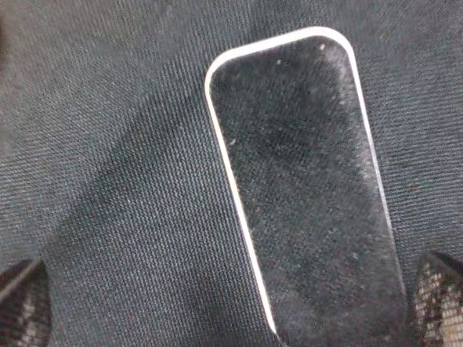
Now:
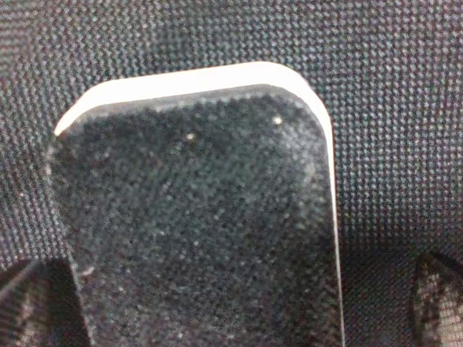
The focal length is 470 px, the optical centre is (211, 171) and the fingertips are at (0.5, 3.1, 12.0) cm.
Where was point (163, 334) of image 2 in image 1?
[274, 175]
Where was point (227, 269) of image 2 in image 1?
[305, 133]
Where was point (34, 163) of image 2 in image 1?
[187, 107]
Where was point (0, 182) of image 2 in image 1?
[169, 121]
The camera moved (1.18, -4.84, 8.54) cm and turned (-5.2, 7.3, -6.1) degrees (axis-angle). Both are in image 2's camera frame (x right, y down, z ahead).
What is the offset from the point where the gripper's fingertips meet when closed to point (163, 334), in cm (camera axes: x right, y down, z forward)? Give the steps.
Same point in image 1: (274, 175)
Lens distortion: small
With the camera's turn undone = (274, 175) rotated by (5.2, -7.3, 6.1) degrees = (215, 136)
Shift in y = 136 - 334 = -198 px
Pixels from centre = 136 - 171 = -35 px
Depth = (focal length · move down - pixels from centre · move ahead) / shift = (470 · (-4.84) - (-35) · 8.54) / (-198) = (-2274.8 - (-298.9)) / (-198) = -1975.9 / (-198) = 10.0 cm
Right of the camera = (x - centre x) · depth / focal length = (163 - 211) · 10.0 / 470 = -1.0 cm
Down from the camera = (y - centre y) · depth / focal length = (334 - 171) · 10.0 / 470 = 3.5 cm
Offset = (right, down, depth) - fingertips = (-1.0, 3.5, 10.0) - (0.5, 3.1, 12.0) = (-1.5, 0.4, -2.0) cm
Would the fingertips close on that exact spot? yes
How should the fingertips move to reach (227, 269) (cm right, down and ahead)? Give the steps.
Same point in image 1: (305, 133)
Lens distortion: small
With the camera's turn undone = (305, 133) rotated by (5.2, -7.3, 6.1) degrees = (250, 98)
Shift in y = 98 - 269 = -171 px
Pixels from centre = 98 - 171 = -73 px
Depth = (focal length · move down - pixels from centre · move ahead) / shift = (470 · (-4.84) - (-73) · 8.54) / (-171) = (-2274.8 - (-623.42)) / (-171) = -1651.38 / (-171) = 9.7 cm
Right of the camera = (x - centre x) · depth / focal length = (227 - 211) · 9.7 / 470 = 0.3 cm
Down from the camera = (y - centre y) · depth / focal length = (269 - 171) · 9.7 / 470 = 2.0 cm
Offset = (right, down, depth) - fingertips = (0.3, 2.0, 9.7) - (0.5, 3.1, 12.0) = (-0.2, -1.1, -2.3) cm
Would the fingertips close on that exact spot? no
